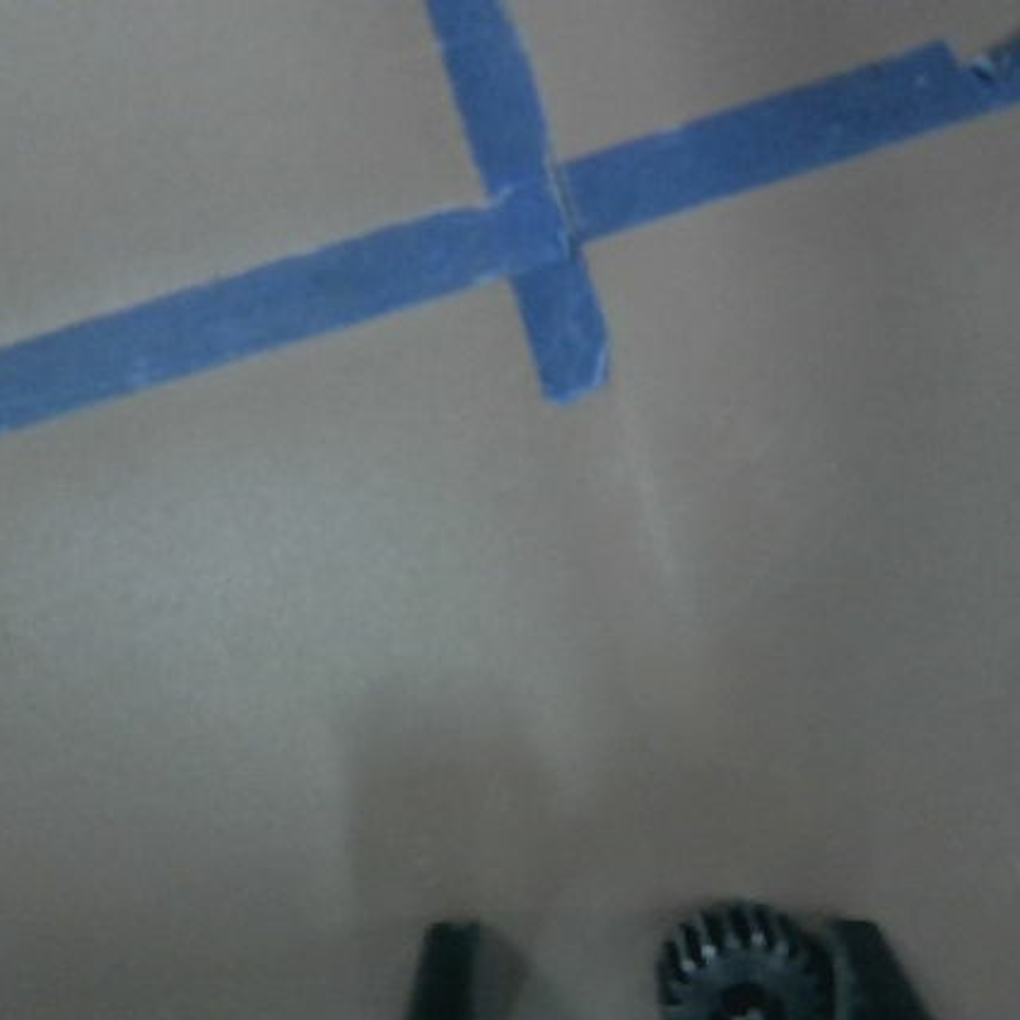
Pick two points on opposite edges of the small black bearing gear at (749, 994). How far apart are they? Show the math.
Actual size ≈ 2.2 cm
Opposite edges: (659, 994), (828, 994)
Size in the image = 828 - 659 = 169 px
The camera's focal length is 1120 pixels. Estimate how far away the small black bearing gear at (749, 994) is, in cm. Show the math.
Depth = focal length * actual size / size in the image = 1120 * 2.2 / 169 = 14.6 cm
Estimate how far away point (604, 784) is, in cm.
14.9
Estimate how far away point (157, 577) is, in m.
0.14
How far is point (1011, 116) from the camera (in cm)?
13.8
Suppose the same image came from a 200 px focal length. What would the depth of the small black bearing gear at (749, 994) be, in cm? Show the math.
Depth = focal length * actual size / size in the image = 200 * 2.2 / 169 = 2.6 cm
